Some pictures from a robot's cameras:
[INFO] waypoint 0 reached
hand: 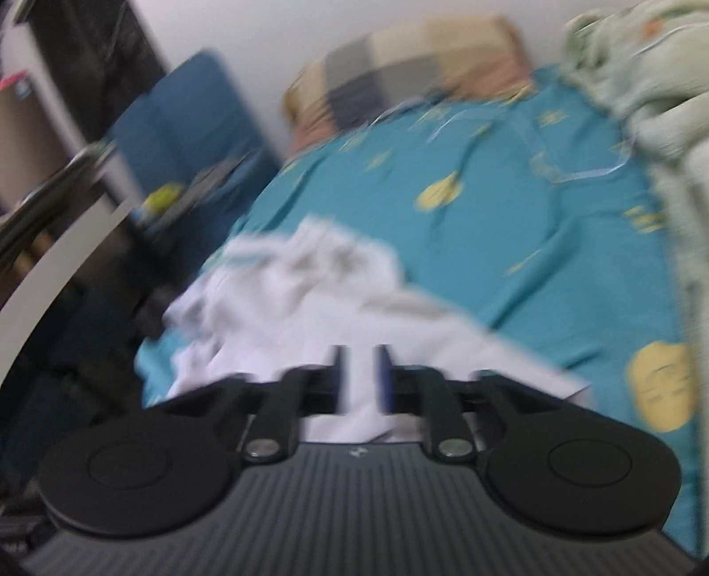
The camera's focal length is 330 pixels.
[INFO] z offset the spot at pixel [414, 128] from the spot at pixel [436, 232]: 28.2 centimetres
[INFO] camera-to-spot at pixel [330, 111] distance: 84.7 centimetres
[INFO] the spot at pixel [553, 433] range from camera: 5.5 centimetres
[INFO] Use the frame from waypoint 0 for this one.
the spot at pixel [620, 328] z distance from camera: 19.9 centimetres
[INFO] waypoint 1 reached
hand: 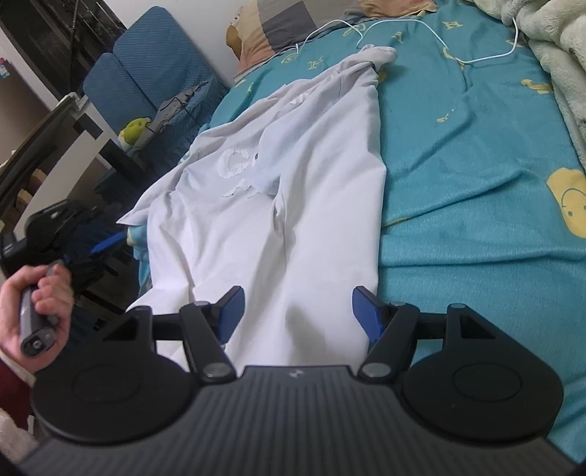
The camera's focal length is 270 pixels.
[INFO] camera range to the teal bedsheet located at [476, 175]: 19.7 centimetres
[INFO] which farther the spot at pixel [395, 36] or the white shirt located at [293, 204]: the spot at pixel [395, 36]
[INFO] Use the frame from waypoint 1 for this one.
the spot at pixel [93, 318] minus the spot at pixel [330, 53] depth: 32.1 centimetres
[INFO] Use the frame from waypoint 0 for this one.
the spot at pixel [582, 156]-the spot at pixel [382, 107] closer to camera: the spot at pixel [582, 156]
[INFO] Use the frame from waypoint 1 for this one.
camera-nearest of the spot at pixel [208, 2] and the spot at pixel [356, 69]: the spot at pixel [356, 69]
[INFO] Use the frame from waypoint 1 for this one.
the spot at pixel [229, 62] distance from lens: 111.3 centimetres
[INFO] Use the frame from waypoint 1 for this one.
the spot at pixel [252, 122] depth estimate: 44.0 centimetres
